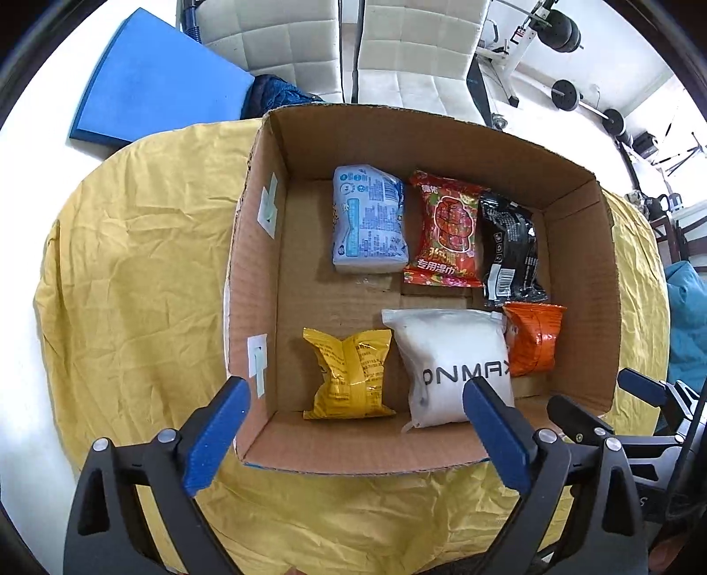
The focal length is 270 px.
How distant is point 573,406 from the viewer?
0.336 ft

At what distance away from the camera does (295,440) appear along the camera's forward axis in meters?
0.177

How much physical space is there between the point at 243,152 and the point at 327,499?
0.400 metres

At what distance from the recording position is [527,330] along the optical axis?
0.217 m

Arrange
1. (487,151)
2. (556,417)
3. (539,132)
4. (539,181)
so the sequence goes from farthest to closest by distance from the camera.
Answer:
(539,132) > (539,181) > (487,151) > (556,417)

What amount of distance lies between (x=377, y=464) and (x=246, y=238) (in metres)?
0.168

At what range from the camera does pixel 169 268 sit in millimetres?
244

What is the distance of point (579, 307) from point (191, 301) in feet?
1.364

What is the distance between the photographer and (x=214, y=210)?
25.4 cm

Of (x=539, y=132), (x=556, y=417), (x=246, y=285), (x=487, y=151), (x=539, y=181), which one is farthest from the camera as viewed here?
(x=539, y=132)

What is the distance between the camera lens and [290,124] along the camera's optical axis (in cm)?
17.3

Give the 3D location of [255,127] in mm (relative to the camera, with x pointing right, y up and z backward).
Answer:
(-125, 215, -272)

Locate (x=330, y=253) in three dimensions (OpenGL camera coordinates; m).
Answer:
(-0.024, 0.043, -0.251)

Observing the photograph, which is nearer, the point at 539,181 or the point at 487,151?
the point at 487,151

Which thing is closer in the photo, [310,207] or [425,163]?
[425,163]

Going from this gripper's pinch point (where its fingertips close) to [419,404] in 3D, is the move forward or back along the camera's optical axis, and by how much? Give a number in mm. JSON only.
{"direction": "forward", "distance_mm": 65}

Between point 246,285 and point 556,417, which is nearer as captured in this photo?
point 556,417

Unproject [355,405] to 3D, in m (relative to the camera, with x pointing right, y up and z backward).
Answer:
(0.000, -0.083, -0.197)

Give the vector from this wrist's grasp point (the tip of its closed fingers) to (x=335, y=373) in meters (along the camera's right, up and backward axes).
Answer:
(-0.015, -0.021, -0.065)

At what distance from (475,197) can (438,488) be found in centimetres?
32.0

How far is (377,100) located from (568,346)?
0.774m

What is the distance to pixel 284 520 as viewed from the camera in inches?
8.53

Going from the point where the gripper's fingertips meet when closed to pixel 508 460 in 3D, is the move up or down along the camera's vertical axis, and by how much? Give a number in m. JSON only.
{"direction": "down", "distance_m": 0.018}

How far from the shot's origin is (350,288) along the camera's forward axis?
250mm

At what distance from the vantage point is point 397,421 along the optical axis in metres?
0.219

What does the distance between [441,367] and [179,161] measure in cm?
37.6

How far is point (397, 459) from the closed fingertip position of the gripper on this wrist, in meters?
0.079
